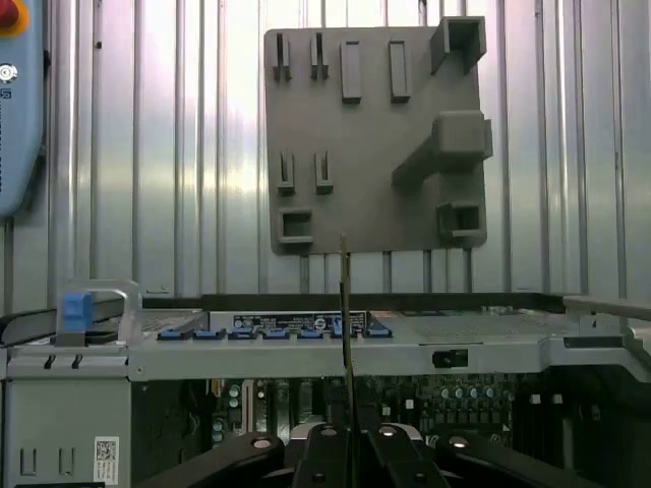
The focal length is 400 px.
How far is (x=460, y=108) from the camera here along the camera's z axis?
1.274 ft

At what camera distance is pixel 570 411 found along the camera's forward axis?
36.3 cm

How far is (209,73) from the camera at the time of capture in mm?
389

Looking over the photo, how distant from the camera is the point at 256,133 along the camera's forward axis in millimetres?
388

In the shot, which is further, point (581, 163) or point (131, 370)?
point (581, 163)

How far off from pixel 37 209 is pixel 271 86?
25.0 cm

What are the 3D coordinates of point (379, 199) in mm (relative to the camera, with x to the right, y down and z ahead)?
(53, -48, 384)

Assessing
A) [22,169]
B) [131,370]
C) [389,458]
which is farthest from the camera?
[22,169]

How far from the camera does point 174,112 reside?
15.18 inches

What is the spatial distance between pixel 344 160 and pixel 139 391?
258 mm

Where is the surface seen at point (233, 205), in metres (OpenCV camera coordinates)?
(-0.086, -0.042, 0.385)

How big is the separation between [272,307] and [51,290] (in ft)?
0.688

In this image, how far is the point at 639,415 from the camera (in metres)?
0.288

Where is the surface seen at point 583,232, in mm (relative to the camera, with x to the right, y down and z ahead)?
(259, -18, 398)

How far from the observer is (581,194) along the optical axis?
0.399 meters

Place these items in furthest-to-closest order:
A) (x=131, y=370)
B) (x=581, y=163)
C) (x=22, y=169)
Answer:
(x=581, y=163)
(x=22, y=169)
(x=131, y=370)

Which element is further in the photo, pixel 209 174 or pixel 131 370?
pixel 209 174

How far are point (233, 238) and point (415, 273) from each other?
17.8cm

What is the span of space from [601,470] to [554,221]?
221 mm

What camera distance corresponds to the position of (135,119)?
38.4 centimetres

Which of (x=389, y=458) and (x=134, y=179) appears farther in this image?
(x=134, y=179)

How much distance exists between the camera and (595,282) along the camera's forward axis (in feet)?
1.300

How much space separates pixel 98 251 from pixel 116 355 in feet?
0.659
